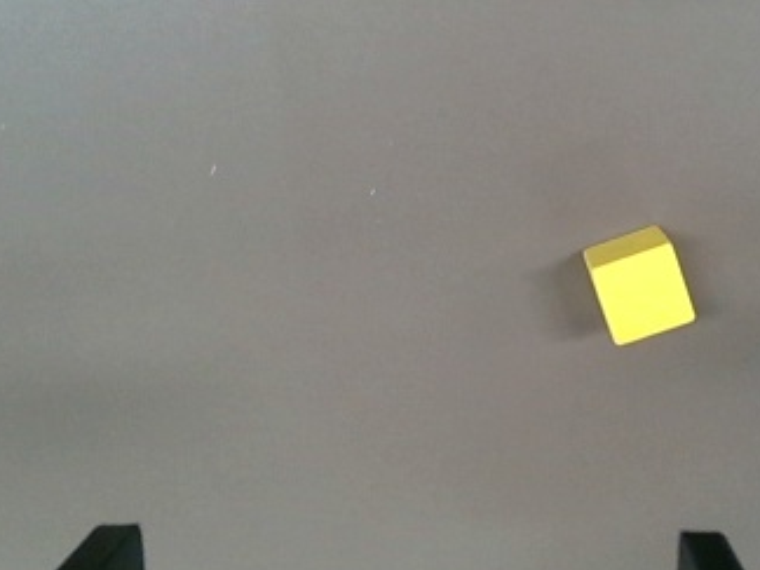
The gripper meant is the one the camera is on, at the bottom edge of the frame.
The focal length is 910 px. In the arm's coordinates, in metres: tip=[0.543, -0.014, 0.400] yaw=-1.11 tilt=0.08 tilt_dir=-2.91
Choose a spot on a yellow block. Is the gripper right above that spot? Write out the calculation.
Yellow block: at (632, 268)
Spot straight below the gripper: (466, 197)
Offset right in the picture ≈ 0.095 m
Offset up in the picture ≈ -0.036 m
Picture right, in the arm's axes = (cos(yaw), sin(yaw)) = (cos(-1.11), sin(-1.11)) = (0.445, -0.896)
Picture up, in the arm's axes = (-sin(yaw), cos(yaw)) = (0.896, 0.445)
Move = offset right * picture right + offset up * picture up = 0.095 * (0.445, -0.896) + (-0.036) * (0.896, 0.445) = (0.010, -0.101) m
Target = tip + move = (0.543, -0.014) + (0.010, -0.101) = (0.553, -0.115) m
Length of the move = sqrt(0.010^2 + (-0.101)^2) = 0.101 m
Lined up (within 0.02 m)? 0.101 >= 0.02, so no
